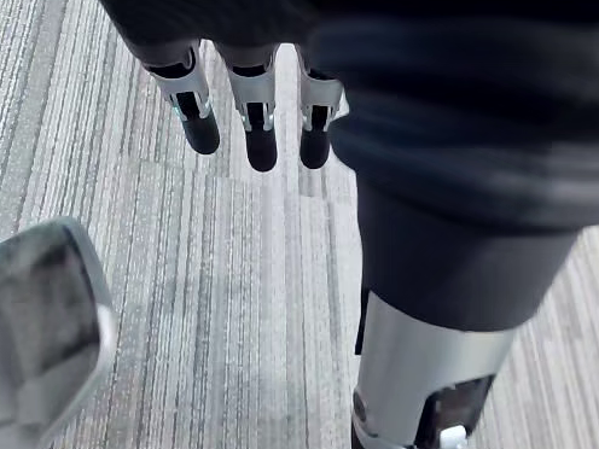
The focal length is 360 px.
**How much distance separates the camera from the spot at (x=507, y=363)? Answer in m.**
Around 0.494 metres

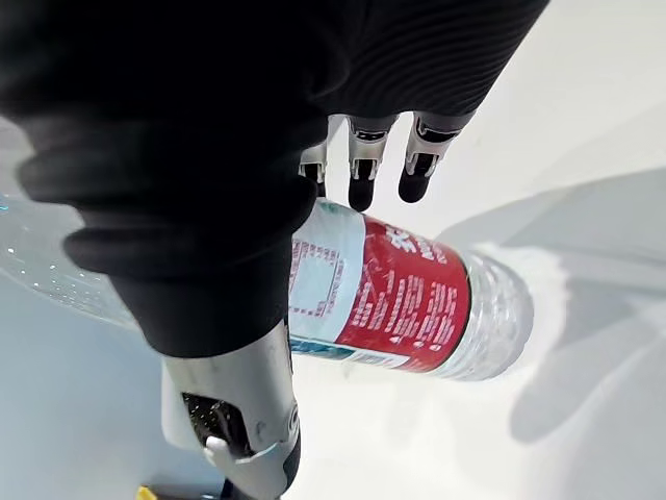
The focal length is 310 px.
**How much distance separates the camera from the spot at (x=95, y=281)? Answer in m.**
Around 0.086 metres

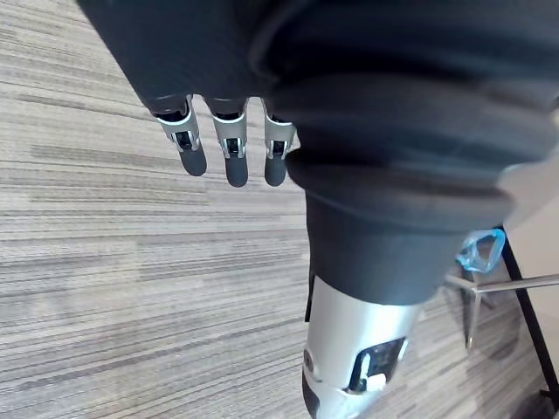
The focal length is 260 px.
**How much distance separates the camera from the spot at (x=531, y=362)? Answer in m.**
Around 1.102 metres

